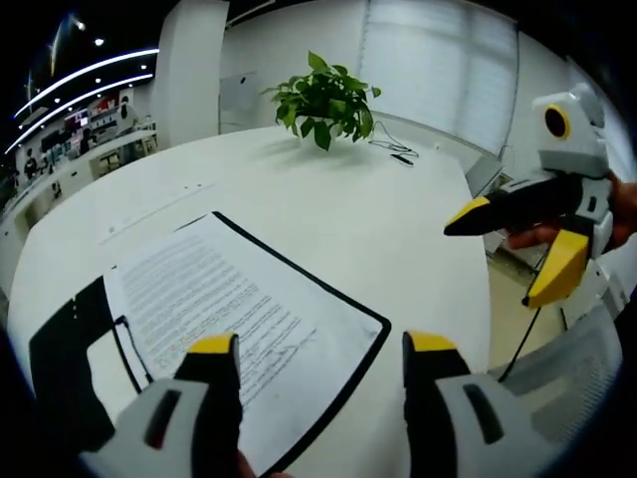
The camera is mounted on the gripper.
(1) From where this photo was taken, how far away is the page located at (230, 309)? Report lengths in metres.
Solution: About 0.183 m.
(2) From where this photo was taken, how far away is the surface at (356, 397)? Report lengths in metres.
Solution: About 0.137 m.
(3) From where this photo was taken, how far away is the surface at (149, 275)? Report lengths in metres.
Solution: About 0.192 m.
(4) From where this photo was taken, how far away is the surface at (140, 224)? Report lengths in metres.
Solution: About 0.277 m.
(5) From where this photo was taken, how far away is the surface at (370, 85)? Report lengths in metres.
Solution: About 1.771 m.
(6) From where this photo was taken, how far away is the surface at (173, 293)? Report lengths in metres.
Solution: About 0.183 m.
